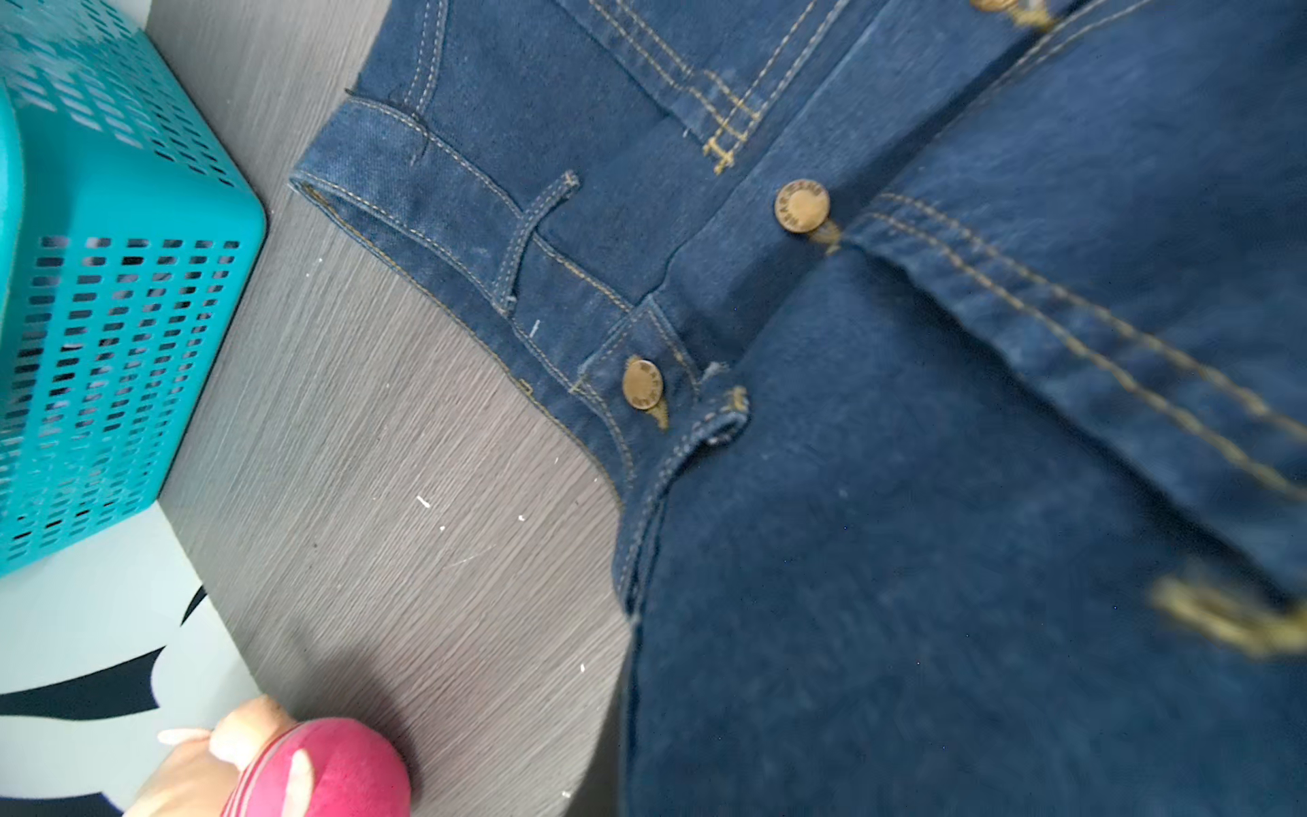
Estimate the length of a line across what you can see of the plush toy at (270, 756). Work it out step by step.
True size ≈ 14.1 cm
Edge pixels: (169, 756), (398, 756)
Apparent size = 398 - 169 = 229 px
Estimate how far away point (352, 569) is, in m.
0.281
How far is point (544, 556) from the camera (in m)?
0.221
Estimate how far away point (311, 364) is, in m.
0.278
